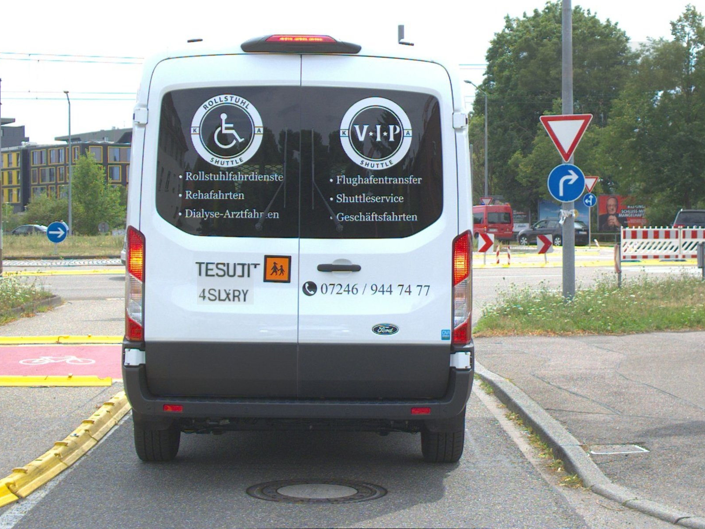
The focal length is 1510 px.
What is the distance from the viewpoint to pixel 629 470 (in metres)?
8.90

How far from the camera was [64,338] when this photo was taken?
17892mm

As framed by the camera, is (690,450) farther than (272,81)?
Yes

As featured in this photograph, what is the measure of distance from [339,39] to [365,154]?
0.63m

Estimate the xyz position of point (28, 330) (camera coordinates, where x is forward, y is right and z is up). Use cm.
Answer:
(1970, -422, -85)

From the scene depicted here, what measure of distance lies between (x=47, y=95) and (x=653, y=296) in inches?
577

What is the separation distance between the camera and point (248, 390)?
813 cm

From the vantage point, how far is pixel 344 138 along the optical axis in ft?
26.1

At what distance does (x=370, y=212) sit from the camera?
7992mm

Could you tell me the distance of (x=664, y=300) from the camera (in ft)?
79.0

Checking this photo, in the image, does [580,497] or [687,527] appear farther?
[580,497]

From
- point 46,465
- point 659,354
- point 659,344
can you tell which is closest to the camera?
point 46,465

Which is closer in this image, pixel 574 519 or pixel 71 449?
pixel 574 519

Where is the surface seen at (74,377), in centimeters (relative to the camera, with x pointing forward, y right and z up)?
(1343, -247, -99)

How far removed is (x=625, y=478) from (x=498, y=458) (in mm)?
1181

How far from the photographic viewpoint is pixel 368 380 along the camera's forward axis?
798cm

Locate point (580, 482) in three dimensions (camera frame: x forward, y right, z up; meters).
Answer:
(8.80, 1.33, -1.26)

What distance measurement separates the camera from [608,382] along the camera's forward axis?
13154 millimetres

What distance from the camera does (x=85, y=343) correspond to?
17813 millimetres

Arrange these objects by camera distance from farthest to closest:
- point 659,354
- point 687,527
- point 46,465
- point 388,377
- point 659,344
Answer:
1. point 659,344
2. point 659,354
3. point 46,465
4. point 388,377
5. point 687,527

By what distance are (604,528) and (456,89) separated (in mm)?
2413

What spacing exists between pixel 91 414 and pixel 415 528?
4.68m

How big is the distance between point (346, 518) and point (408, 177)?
1.86 metres
